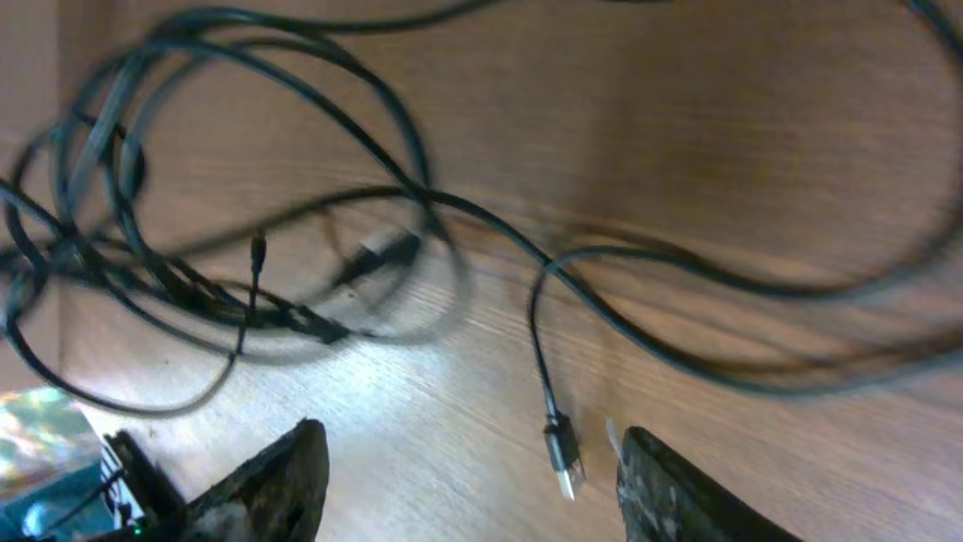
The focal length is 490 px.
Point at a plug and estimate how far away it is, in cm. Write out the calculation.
Pixel: (560, 431)
Edges: (555, 417), (574, 496)
Apparent size = √((574 − 555)² + (496 − 417)²) = 81 px
True size ≈ 3.3 cm
Distance = focal length × true size ÷ apparent size = 490 × 3.3 ÷ 81 = 20.0 cm
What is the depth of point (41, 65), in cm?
73.6
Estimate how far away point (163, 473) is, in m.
0.514
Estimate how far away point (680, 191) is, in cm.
16.9
